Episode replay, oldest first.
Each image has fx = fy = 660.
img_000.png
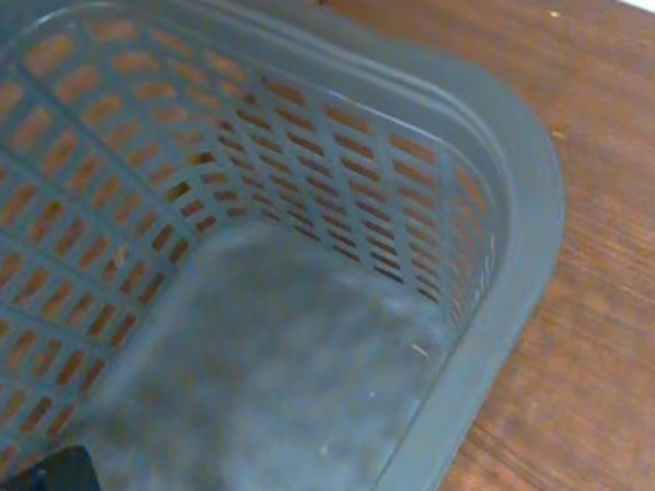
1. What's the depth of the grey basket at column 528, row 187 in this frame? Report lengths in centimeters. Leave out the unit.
21.3
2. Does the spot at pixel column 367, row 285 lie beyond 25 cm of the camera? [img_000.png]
yes
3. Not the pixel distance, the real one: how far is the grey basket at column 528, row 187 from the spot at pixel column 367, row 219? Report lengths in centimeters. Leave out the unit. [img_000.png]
19.1
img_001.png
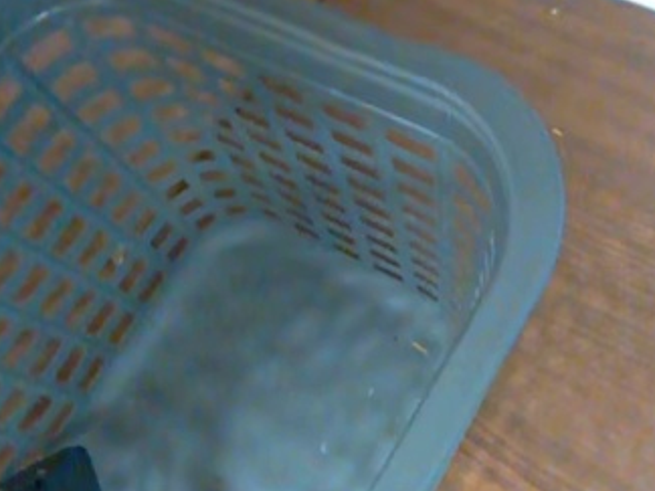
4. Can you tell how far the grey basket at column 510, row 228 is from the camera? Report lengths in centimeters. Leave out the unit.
20.8
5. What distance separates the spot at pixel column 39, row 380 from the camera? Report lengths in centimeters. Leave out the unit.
46.1
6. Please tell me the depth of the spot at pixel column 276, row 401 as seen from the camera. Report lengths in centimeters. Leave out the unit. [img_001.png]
48.2
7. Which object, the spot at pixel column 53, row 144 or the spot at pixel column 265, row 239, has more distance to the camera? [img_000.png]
spot at pixel column 265, row 239
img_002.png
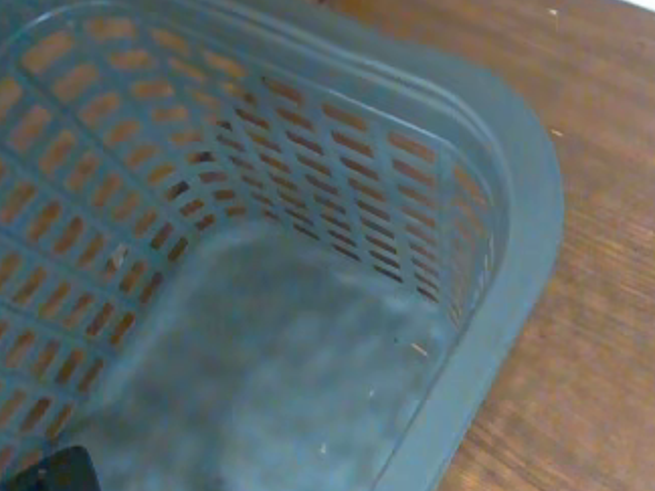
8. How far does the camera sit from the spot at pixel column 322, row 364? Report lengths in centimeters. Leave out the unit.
48.4
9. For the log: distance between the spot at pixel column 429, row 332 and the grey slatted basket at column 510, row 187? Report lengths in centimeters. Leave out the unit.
26.6
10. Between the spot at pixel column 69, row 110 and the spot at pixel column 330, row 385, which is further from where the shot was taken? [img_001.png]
spot at pixel column 330, row 385
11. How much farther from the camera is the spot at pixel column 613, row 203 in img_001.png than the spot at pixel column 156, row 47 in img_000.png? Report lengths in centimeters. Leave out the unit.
14.4
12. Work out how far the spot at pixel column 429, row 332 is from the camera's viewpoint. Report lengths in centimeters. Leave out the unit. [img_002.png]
46.7
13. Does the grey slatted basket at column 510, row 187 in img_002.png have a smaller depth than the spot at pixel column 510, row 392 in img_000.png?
yes
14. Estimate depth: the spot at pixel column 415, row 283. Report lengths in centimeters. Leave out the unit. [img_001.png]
46.2
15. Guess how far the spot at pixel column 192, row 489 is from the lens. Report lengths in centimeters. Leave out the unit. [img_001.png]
47.3
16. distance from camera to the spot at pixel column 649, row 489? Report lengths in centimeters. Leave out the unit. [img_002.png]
41.8
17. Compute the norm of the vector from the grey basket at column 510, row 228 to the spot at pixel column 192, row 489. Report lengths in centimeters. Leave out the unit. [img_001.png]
35.2
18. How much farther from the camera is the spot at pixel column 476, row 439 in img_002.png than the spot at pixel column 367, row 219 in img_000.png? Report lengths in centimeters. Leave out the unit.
6.2
